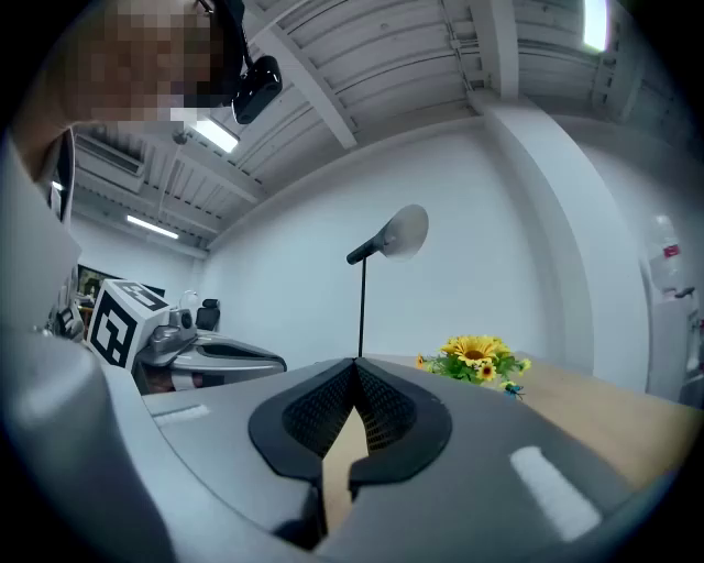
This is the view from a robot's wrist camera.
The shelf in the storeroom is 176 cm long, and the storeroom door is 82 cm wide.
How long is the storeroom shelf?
The storeroom shelf is 176 cm long.
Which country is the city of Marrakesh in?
Marrakesh is in Morocco.
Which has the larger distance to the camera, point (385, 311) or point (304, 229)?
Point (304, 229) is deeper.
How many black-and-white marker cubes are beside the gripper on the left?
There is one marker cube.
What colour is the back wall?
The back wall is white.
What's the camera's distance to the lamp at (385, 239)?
0.40 metres or so.
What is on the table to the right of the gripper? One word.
Flowers
